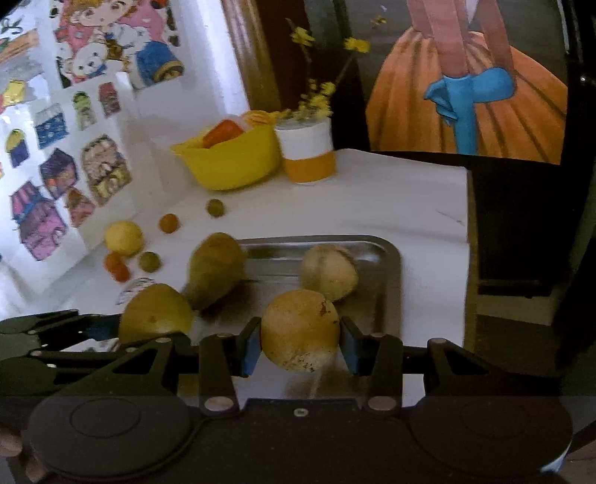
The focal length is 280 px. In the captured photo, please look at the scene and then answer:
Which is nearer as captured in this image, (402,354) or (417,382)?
(402,354)

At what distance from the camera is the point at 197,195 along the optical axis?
19.67 inches

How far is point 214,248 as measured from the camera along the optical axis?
24.5 cm

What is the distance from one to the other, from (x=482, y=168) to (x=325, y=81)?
496 millimetres

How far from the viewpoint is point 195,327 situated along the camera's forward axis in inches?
9.45

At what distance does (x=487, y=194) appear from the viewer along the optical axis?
67.3cm

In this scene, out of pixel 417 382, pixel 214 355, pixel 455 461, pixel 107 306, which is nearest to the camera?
pixel 455 461

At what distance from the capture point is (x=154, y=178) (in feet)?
1.453

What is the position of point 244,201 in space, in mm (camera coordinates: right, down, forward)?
(-88, -86, 425)

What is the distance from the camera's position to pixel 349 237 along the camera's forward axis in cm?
27.1

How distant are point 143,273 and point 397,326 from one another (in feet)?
1.051

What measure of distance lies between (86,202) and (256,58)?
41.1 centimetres

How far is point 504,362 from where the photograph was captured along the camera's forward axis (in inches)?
27.32

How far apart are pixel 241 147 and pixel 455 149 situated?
57.8 centimetres

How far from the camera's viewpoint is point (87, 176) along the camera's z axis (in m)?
0.323

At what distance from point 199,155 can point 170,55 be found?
0.263 meters

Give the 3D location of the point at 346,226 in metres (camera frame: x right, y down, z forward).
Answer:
(0.052, -0.035, 0.319)

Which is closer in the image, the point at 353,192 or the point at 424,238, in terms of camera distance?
the point at 424,238

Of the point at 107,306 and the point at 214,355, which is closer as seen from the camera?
the point at 214,355

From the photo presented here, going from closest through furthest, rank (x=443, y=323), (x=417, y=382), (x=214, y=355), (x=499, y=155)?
(x=214, y=355) → (x=417, y=382) → (x=443, y=323) → (x=499, y=155)

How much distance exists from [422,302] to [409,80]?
61.8 cm

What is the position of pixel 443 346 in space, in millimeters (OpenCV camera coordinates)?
(48, 31, 82)

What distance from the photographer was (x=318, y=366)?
12.3 centimetres
